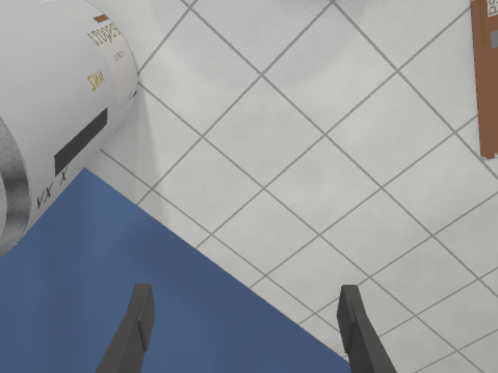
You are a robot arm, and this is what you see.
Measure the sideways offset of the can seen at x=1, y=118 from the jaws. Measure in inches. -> Left: 2.5 in.
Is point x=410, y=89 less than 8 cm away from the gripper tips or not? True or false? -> False.
